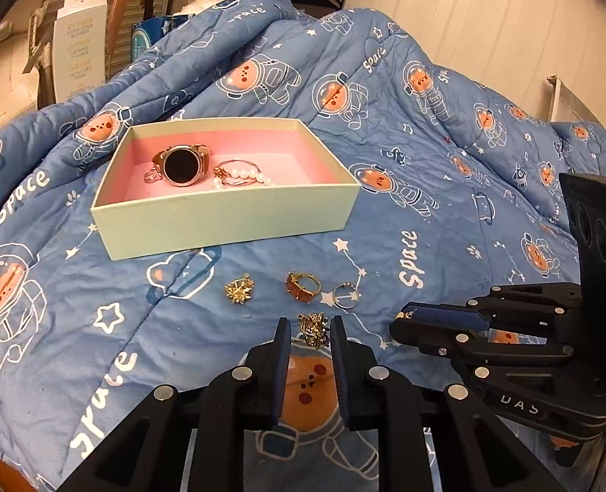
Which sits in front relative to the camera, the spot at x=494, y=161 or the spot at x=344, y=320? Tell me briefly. The spot at x=344, y=320 is closer.
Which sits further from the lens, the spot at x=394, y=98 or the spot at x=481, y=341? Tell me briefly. The spot at x=394, y=98 is further.
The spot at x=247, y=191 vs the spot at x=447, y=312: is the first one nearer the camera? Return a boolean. False
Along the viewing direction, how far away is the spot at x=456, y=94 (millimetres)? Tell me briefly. About 422 mm from the camera.
